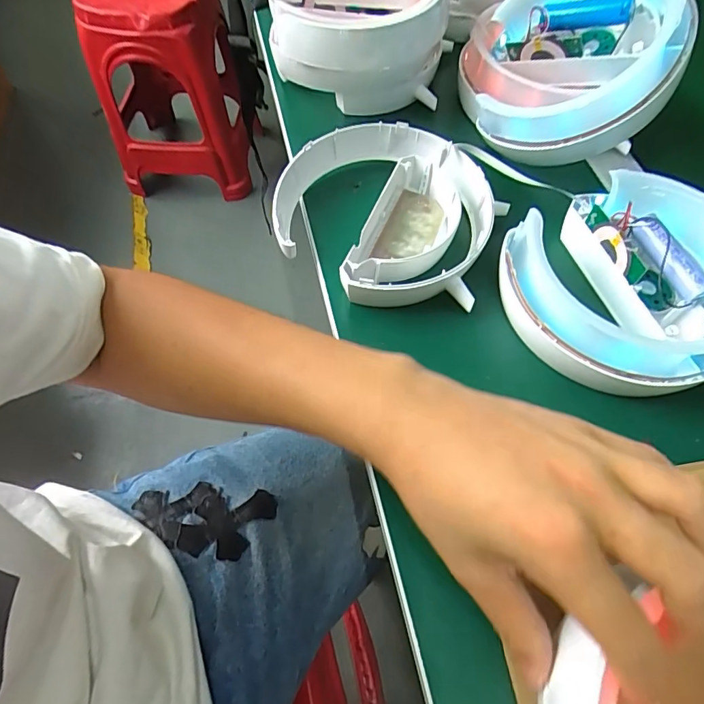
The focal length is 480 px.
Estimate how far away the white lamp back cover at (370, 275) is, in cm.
34.9
